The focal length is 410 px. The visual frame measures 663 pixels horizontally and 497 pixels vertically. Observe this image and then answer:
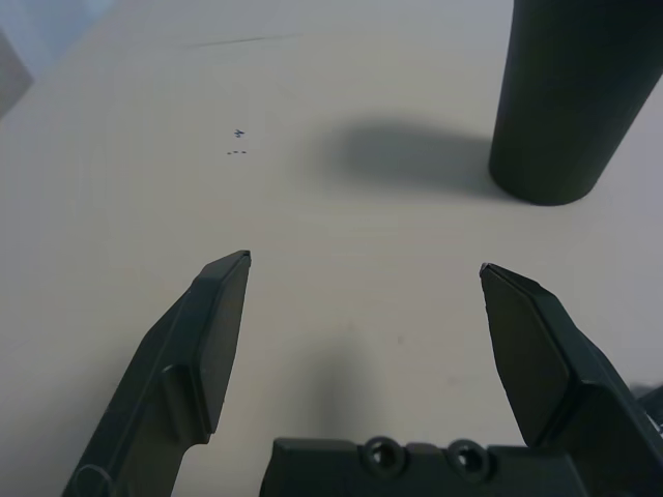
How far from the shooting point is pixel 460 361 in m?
0.20

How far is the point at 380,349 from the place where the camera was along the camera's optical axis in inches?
8.15

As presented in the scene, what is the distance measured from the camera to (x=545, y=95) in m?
0.19

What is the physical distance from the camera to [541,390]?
0.292ft

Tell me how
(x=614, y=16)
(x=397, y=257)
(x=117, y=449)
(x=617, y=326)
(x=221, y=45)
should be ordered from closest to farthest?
(x=117, y=449)
(x=614, y=16)
(x=617, y=326)
(x=397, y=257)
(x=221, y=45)

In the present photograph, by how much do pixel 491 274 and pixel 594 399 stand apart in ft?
0.15

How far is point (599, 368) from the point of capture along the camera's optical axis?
7.9 cm

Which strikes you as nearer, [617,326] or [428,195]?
[617,326]

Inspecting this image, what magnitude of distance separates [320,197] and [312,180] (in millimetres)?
18

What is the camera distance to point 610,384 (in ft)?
0.25

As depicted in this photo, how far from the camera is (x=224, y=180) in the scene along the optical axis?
0.29m

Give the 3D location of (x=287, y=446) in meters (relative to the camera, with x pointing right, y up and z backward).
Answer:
(-0.007, -0.029, -0.060)

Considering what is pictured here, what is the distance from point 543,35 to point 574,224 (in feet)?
0.38

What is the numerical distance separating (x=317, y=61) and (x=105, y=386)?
33.3 cm

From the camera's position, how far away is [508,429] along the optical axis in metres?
0.17

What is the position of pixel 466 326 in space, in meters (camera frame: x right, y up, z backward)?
(0.069, -0.039, -0.208)

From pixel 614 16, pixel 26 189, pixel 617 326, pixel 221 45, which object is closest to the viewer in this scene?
pixel 614 16

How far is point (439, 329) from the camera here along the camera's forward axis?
21.0 cm

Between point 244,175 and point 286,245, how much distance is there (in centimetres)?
7.7

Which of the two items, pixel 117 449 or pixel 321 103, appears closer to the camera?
pixel 117 449

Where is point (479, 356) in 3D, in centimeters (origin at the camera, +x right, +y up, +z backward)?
(7.1, -5.1, -19.7)

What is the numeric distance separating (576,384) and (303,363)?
145 millimetres

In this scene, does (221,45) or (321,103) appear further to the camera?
(221,45)
